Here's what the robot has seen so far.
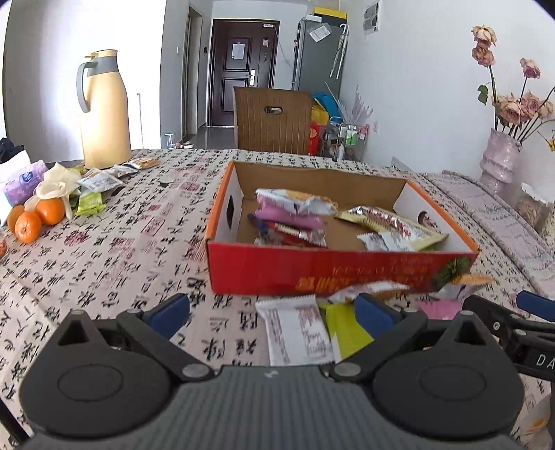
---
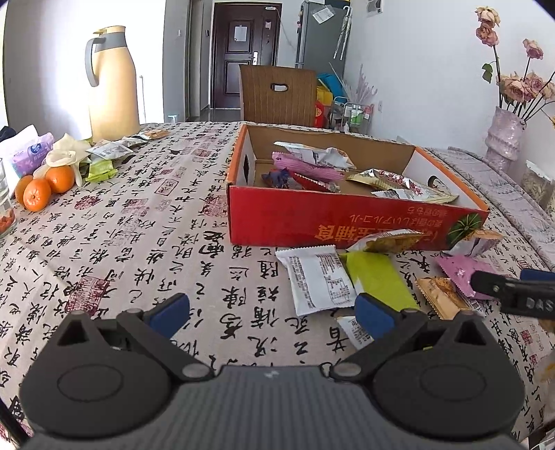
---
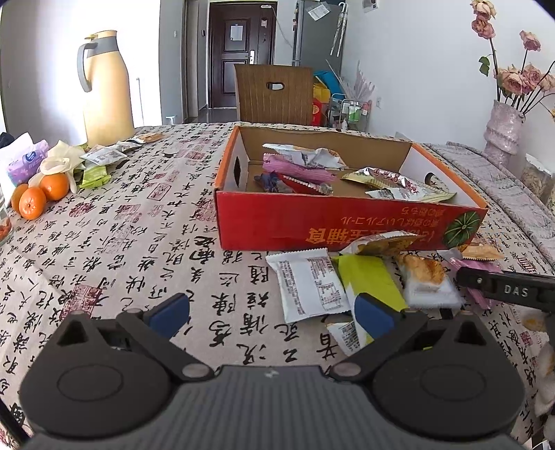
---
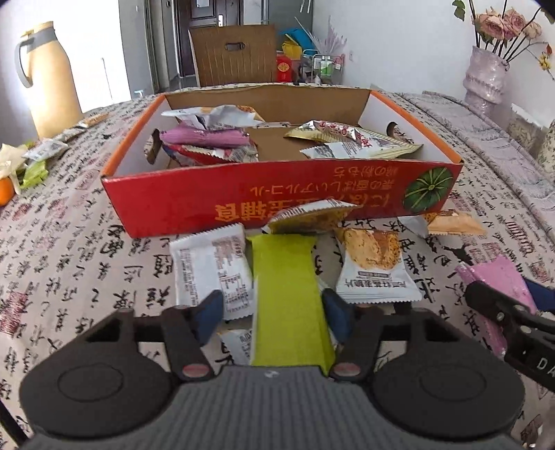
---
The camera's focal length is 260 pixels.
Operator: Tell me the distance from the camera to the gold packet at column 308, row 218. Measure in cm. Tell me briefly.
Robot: I'd estimate 17.5 cm.
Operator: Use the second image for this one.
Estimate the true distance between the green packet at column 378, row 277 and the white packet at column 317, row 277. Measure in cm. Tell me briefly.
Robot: Somewhere around 5.4 cm.
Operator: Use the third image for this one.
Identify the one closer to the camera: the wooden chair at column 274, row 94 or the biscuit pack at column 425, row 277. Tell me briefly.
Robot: The biscuit pack is nearer.
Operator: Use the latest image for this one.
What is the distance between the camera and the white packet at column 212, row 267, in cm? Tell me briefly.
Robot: 18.3 cm.
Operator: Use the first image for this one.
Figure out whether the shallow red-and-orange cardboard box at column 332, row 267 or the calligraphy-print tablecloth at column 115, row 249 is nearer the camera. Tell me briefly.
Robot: That would be the shallow red-and-orange cardboard box.
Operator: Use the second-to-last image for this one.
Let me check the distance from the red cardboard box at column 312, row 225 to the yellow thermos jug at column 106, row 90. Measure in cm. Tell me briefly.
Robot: Approximately 59.0 cm.
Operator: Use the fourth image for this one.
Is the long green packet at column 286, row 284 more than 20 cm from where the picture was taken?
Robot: no
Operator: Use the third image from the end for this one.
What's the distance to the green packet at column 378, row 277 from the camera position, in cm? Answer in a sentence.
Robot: The camera is 20.2 cm from the green packet at column 378, row 277.
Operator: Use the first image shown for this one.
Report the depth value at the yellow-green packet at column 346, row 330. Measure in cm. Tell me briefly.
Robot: 20.3 cm from the camera.
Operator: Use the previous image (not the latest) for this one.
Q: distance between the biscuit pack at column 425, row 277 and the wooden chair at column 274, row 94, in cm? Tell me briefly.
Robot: About 113.3 cm.
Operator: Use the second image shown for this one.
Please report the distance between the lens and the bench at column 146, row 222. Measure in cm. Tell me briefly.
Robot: Close to 28.7 cm.
